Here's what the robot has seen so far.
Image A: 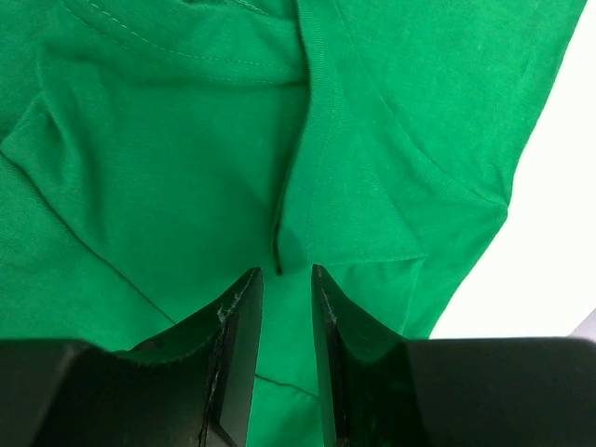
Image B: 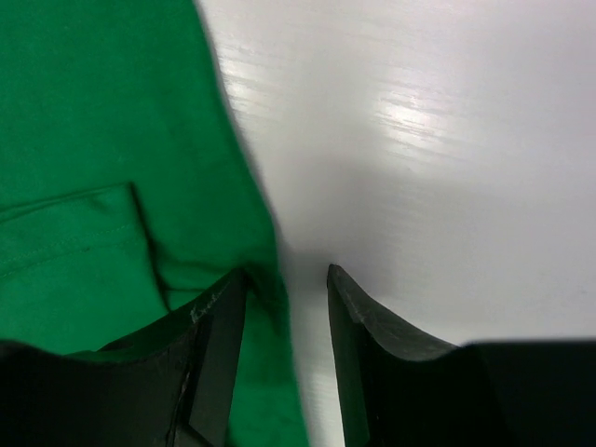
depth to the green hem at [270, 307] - 156 mm
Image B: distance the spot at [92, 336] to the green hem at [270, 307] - 87 mm
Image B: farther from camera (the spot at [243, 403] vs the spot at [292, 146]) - The spot at [243, 403]
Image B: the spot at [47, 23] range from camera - 130 mm
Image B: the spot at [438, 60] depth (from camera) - 122 mm
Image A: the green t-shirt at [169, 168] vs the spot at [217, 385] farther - The green t-shirt at [169, 168]
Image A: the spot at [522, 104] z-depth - 191 mm
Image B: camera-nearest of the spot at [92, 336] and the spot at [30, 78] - The spot at [30, 78]
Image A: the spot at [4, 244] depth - 120 mm
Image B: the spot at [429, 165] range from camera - 134 mm
